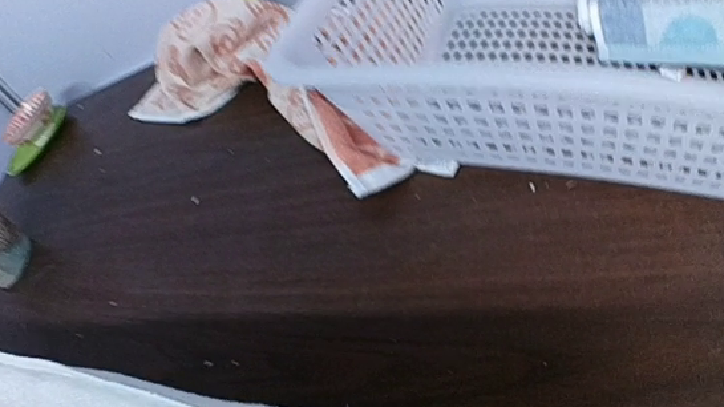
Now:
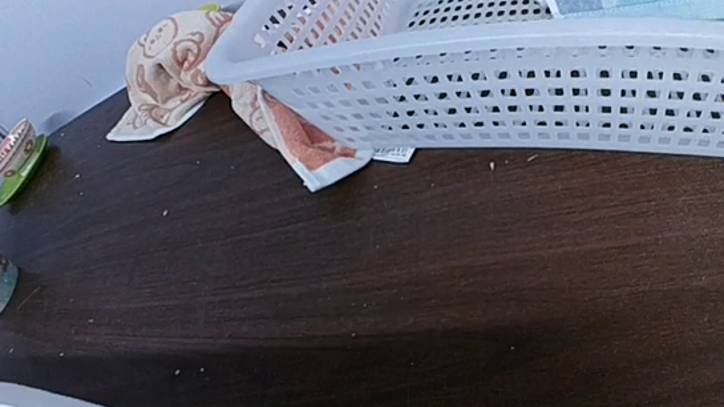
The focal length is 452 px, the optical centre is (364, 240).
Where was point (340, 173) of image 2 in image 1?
[385, 180]
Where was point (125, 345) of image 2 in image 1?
[151, 331]
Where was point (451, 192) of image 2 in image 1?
[492, 209]
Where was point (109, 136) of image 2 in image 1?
[133, 114]
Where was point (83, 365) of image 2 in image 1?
[103, 347]
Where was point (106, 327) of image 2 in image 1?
[130, 312]
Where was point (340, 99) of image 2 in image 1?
[394, 111]
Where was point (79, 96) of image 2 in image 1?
[99, 69]
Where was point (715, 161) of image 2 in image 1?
out of view
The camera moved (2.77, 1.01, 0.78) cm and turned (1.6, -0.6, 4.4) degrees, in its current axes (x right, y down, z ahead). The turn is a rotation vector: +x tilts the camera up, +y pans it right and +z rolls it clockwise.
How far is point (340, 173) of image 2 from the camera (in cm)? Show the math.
Same point in image 1: (385, 180)
Lens distortion: small
With the camera's turn undone = (385, 180) rotated by (-1.6, 0.6, -4.4) degrees = (385, 191)
Parallax in x = 385 - 340 = 45 px
Pixels from centre = 385 - 364 = 21 px
Depth = (focal length * move right - pixels from centre * move ahead) / parallax = (452 * 2.77 - 21 * 0.78) / 45 = (1252.04 - 16.38) / 45 = 1235.66 / 45 = 27.5 cm
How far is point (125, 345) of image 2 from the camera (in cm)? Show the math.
Same point in image 1: (151, 331)
Lens distortion: too large to triangulate
Estimated depth ≈ 29.4 cm
